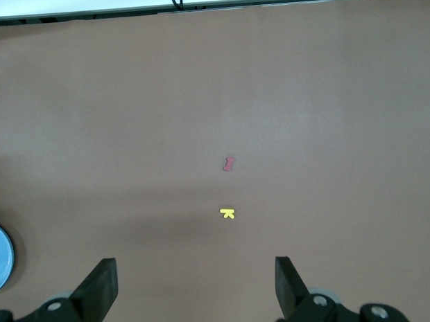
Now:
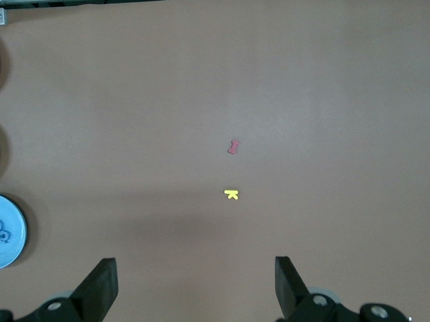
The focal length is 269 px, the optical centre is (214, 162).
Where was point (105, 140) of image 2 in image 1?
[95, 159]
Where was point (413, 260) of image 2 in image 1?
[418, 279]
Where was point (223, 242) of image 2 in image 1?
[220, 263]
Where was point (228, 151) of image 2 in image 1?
[223, 168]
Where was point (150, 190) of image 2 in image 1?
[142, 210]
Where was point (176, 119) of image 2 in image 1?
[168, 136]
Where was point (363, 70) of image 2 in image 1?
[361, 83]
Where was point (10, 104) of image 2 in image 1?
out of view
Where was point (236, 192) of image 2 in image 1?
[232, 211]
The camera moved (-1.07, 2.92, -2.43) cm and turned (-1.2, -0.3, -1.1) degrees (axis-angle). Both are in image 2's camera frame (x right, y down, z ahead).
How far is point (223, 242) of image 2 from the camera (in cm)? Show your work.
In image 1: (220, 263)
Lens distortion: small
Without the rotation = (220, 263) rotated by (1.2, 0.3, 1.1) degrees = (219, 257)
Shift in y = 257 − 242 = 15 px
Pixels from centre = 257 − 162 = 95 px
Depth = (focal length × move down − pixels from centre × move ahead) / shift = (269 × 2.92 − 95 × (-2.43)) / 15 = (785.48 − (-230.85)) / 15 = 1016.33 / 15 = 67.8 cm
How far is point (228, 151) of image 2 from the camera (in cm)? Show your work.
In image 1: (223, 168)
Lens distortion: small
Without the rotation = (223, 168) rotated by (1.2, 0.3, 1.1) degrees = (224, 163)
Shift in y = 163 − 151 = 12 px
Pixels from centre = 163 − 162 = 1 px
Depth = (focal length × move down − pixels from centre × move ahead) / shift = (269 × 2.92 − 1 × (-2.43)) / 12 = (785.48 − (-2.43)) / 12 = 787.91 / 12 = 65.7 cm
